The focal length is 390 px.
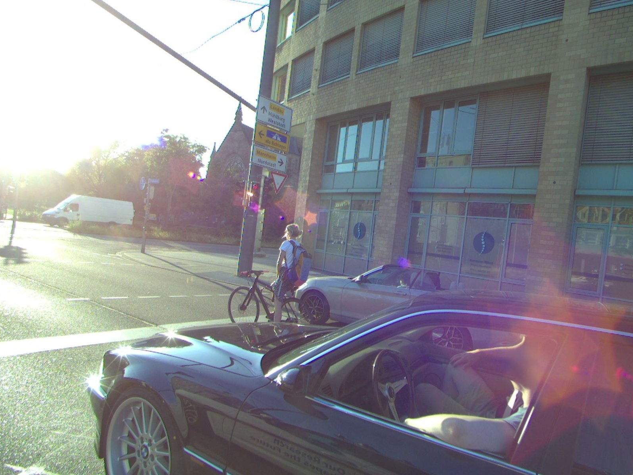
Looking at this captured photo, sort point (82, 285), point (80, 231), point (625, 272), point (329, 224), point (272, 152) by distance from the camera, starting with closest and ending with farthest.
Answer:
point (82, 285) → point (625, 272) → point (272, 152) → point (329, 224) → point (80, 231)

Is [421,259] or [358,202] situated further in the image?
[358,202]

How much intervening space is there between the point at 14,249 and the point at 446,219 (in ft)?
49.3

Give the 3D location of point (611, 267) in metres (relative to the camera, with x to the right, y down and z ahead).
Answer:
(8.10, 0.80, 10.25)

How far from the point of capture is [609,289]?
1029 centimetres

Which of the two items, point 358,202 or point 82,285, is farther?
point 358,202

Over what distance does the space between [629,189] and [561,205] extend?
1747 mm

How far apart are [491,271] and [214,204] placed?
48.3 m

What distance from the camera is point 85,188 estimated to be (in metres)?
81.6

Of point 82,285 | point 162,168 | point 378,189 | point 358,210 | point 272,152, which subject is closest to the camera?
point 82,285

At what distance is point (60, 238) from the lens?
2103cm

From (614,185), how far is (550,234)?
2.11 meters

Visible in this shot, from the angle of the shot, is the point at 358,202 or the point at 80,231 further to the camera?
the point at 80,231

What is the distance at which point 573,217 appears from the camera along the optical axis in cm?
1078

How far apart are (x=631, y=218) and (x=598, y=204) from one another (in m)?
2.77

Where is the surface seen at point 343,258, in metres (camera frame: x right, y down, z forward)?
(1.23, 0.90, 17.08)

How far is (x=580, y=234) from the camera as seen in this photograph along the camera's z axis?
424 inches

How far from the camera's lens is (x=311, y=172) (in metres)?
18.6

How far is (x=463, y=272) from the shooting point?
1298 centimetres

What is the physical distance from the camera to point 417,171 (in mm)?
14615

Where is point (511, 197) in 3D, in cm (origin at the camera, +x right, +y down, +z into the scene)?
(619, -122, 1207)

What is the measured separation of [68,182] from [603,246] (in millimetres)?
94116

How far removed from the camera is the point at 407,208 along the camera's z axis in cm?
1457
